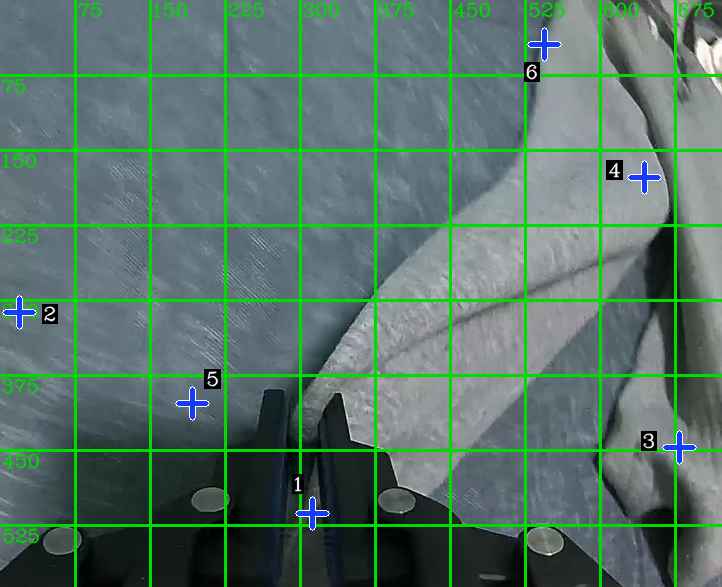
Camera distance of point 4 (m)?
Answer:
The camera depth at point 4 is 0.294 m.
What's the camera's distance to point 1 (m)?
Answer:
The camera sees point 1 at a depth of 0.136 m.
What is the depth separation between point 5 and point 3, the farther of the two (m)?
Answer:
In this image, point 3 is behind point 5 by roughly 0.066 m.
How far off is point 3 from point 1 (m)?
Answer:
The Euclidean distance from point 1 to point 3 measures 0.230 m.
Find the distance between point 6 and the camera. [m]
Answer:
Point 6 sits 0.356 m from the camera.
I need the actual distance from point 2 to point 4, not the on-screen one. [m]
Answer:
Measured in 3D, the distance from point 2 to point 4 is 0.373 m.
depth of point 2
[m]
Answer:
The camera is separated from point 2 by 0.150 m.
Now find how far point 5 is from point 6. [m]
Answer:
A straight line from point 6 to point 5 would be 0.387 m long.
